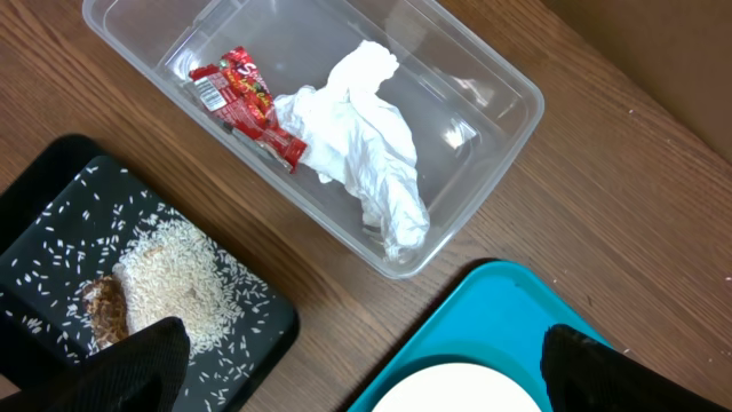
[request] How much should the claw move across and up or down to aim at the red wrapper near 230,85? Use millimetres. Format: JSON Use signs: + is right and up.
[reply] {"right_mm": -130, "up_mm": 22}
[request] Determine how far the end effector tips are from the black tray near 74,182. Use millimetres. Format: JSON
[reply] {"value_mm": 381}
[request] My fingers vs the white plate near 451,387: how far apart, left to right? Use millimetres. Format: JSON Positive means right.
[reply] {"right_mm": 81}
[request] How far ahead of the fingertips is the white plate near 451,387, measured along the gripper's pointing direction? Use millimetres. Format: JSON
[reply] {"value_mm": 175}
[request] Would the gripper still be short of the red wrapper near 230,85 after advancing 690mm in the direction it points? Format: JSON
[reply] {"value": false}
